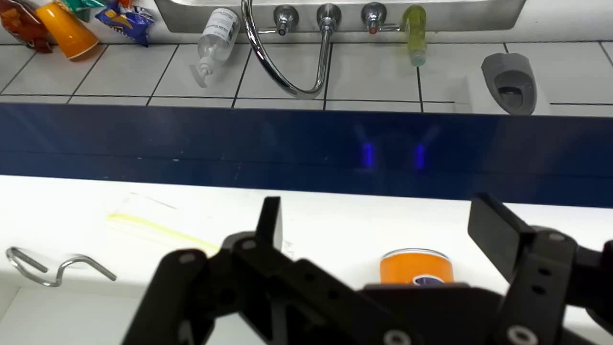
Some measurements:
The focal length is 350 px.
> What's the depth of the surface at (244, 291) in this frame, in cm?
10.8 centimeters.
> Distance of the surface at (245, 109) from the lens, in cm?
27.2 centimeters.
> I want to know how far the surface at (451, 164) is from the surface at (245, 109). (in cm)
15.5 centimeters.
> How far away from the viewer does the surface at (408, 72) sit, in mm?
795 millimeters.
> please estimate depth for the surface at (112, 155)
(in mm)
253 millimeters.
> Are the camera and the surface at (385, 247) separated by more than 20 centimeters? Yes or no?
Yes.
